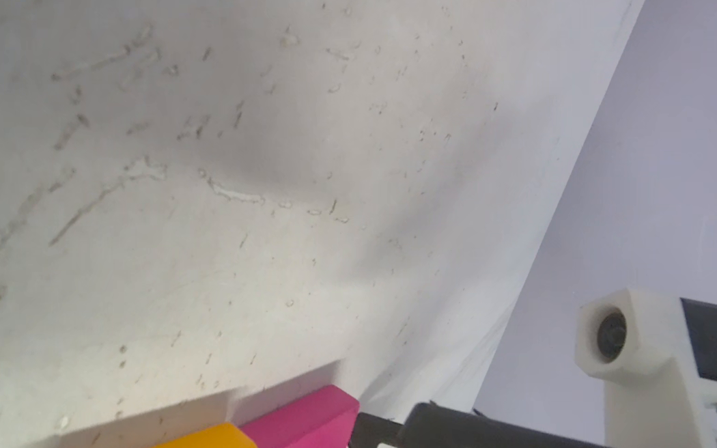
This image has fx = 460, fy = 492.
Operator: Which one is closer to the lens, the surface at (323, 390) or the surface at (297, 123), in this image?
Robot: The surface at (297, 123).
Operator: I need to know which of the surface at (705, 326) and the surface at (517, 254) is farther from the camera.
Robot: The surface at (517, 254).
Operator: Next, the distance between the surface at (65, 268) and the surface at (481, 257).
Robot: About 0.275 m.
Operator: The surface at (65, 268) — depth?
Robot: About 0.075 m.
